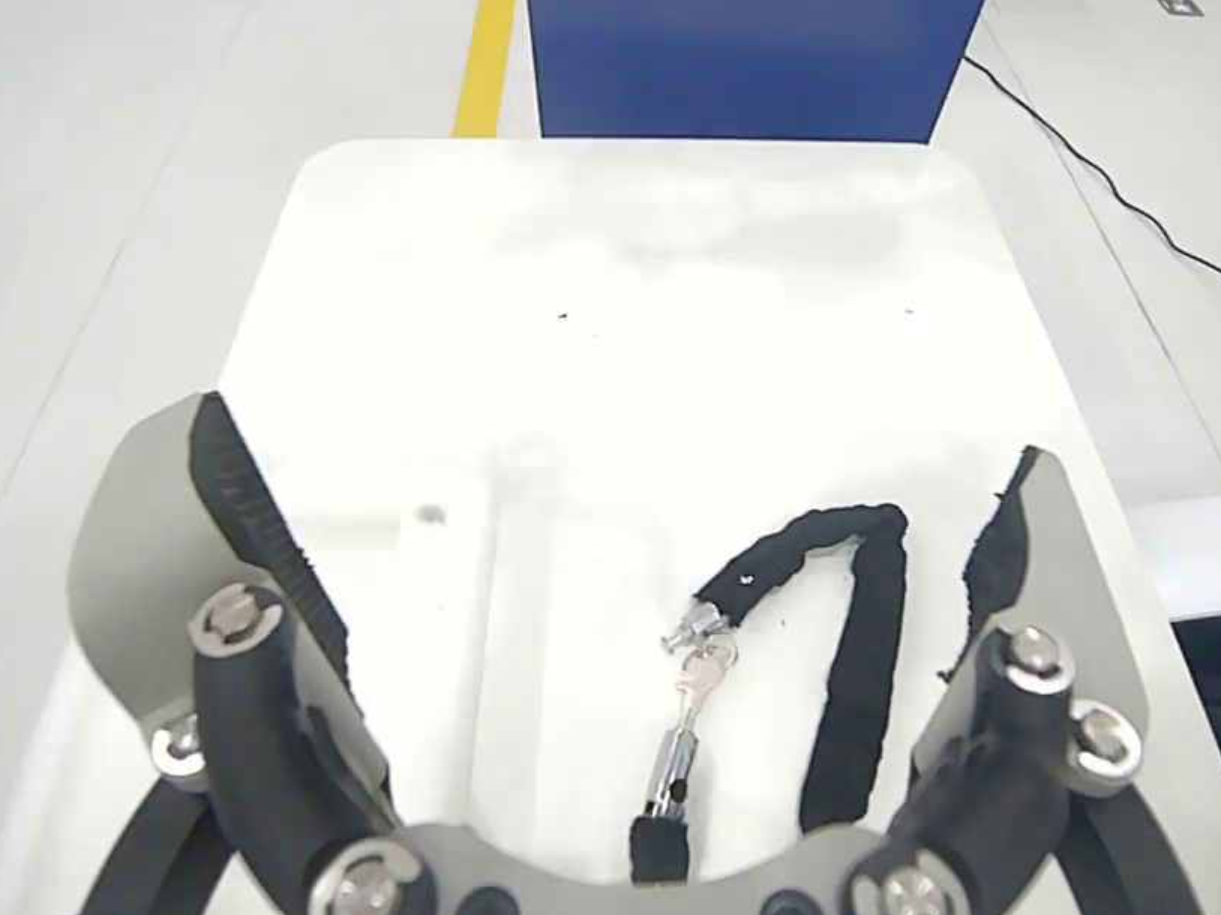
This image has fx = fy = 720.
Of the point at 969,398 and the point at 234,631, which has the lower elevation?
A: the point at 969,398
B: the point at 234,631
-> A: the point at 969,398
